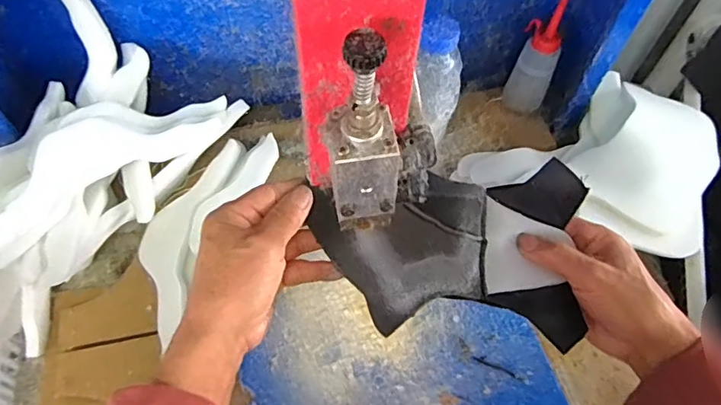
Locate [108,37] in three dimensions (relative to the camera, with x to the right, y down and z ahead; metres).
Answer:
(-0.263, -0.172, 0.543)

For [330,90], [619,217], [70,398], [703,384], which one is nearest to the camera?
[330,90]

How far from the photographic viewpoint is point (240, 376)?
0.508m

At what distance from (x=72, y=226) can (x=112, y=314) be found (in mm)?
102

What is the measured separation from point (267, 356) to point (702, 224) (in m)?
0.498

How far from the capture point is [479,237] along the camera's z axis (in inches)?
15.99

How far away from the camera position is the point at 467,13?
0.623 metres

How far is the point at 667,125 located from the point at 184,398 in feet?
1.946

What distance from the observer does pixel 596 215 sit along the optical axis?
56.5 centimetres

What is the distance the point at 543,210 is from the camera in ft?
1.383

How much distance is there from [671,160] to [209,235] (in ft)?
1.735

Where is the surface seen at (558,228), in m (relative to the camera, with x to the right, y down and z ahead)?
(0.159, 0.020, 0.418)

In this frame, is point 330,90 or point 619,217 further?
point 619,217

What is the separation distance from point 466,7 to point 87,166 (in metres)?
0.450

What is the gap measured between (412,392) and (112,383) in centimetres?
29.4

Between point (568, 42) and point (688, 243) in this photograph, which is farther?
point (568, 42)

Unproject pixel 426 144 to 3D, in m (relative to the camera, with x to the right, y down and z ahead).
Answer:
(0.039, -0.034, 0.304)

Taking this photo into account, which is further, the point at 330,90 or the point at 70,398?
the point at 70,398

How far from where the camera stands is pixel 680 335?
35.3cm

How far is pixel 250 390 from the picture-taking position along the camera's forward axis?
1.647 ft

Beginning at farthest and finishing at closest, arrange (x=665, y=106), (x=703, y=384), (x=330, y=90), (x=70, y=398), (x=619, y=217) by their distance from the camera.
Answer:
1. (x=665, y=106)
2. (x=619, y=217)
3. (x=70, y=398)
4. (x=703, y=384)
5. (x=330, y=90)

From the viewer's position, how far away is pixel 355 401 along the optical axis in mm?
500

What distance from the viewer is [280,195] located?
1.251 feet
